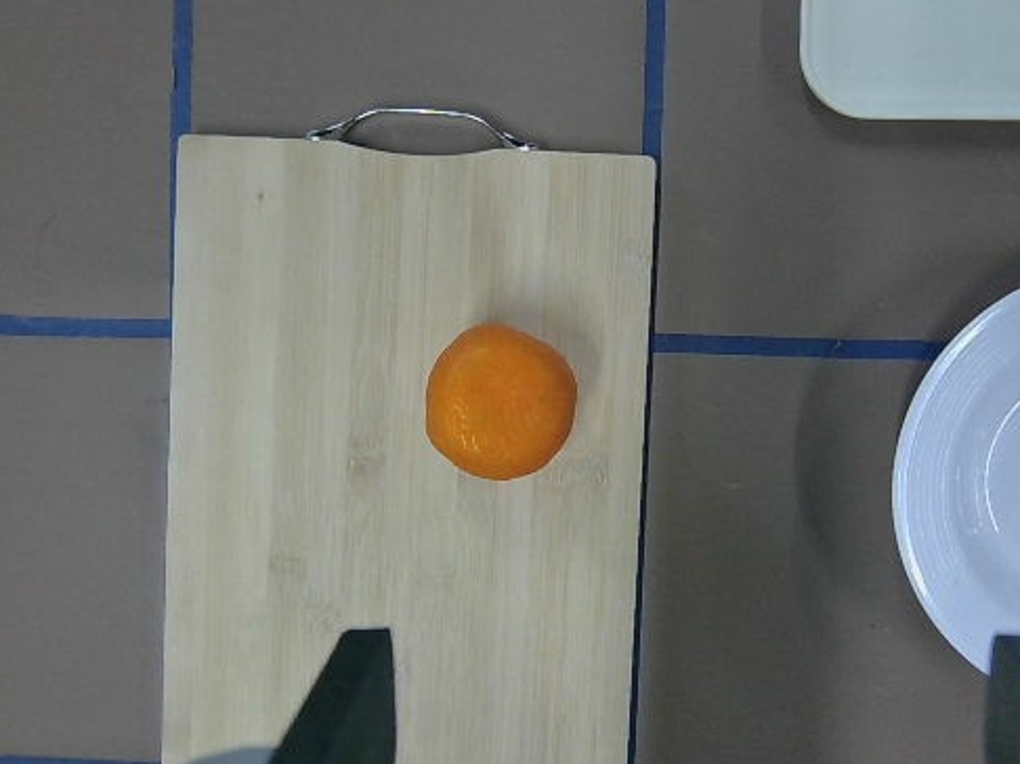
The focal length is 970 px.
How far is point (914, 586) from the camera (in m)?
0.478
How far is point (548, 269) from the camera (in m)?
0.496
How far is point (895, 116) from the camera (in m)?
0.490
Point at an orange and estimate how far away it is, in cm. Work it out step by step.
Position in the image: (498, 385)
Edges: (470, 473), (528, 334)
Size in the image = √((528 − 470)² + (473 − 334)²) = 151 px
Actual size ≈ 6.9 cm
Distance = focal length × actual size / size in the image = 970 × 6.9 / 151 = 44.3 cm
